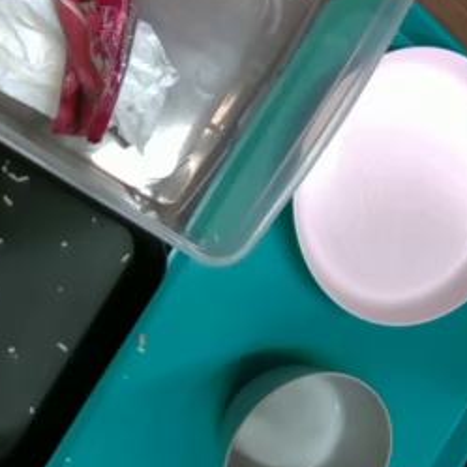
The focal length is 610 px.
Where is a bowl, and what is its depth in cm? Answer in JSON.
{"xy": [308, 441], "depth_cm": 44.3}
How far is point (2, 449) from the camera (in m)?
0.37
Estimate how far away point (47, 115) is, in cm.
31.1
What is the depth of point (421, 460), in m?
0.49
